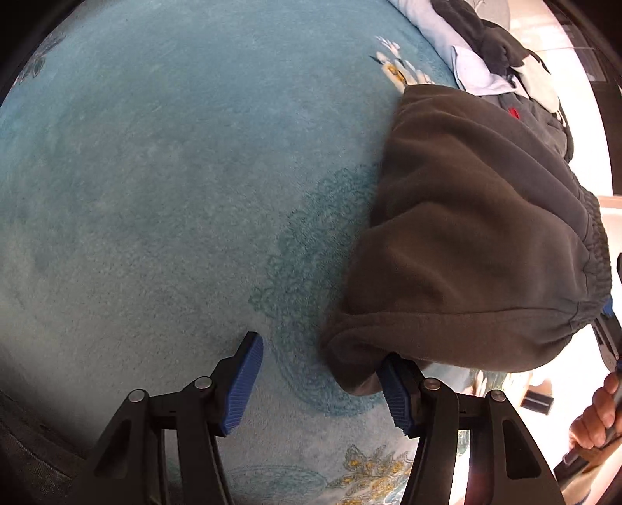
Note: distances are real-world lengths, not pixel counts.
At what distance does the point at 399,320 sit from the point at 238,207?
0.091 m

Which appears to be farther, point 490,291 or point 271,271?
point 271,271

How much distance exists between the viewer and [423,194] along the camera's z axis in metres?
0.105

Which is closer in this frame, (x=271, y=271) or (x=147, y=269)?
(x=147, y=269)

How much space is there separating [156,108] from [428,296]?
0.162 metres

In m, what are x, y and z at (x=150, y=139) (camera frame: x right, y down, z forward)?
(-0.083, -0.068, 0.085)

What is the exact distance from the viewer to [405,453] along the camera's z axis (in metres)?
0.198

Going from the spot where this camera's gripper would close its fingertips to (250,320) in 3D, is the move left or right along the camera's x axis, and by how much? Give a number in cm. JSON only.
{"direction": "left", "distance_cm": 3.3}

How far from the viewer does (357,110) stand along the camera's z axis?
5.64 inches

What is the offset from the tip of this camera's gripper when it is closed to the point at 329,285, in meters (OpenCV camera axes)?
(0.009, -0.027, 0.009)

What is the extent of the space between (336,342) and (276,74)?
0.165 m

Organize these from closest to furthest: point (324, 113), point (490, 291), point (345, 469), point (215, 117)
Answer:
1. point (490, 291)
2. point (215, 117)
3. point (324, 113)
4. point (345, 469)

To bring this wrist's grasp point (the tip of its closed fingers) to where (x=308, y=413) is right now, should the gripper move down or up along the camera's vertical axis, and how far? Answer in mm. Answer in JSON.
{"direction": "down", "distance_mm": 57}

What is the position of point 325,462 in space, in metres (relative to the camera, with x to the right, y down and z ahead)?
(0.009, 0.154, 0.148)

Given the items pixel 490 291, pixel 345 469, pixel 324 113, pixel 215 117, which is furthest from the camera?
pixel 345 469

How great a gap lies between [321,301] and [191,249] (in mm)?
77

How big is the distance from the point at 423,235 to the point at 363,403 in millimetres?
130

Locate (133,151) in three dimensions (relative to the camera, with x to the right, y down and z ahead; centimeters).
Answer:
(-9.0, -6.1, 8.2)

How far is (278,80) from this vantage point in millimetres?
114

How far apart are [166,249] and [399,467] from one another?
0.314 metres

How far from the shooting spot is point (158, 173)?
0.091 m

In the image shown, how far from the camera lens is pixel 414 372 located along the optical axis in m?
0.083

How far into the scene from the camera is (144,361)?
93 millimetres

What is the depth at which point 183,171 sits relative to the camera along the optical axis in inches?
3.82

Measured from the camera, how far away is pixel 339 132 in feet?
0.451

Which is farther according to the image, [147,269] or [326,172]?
[326,172]

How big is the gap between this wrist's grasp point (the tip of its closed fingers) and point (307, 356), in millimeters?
17
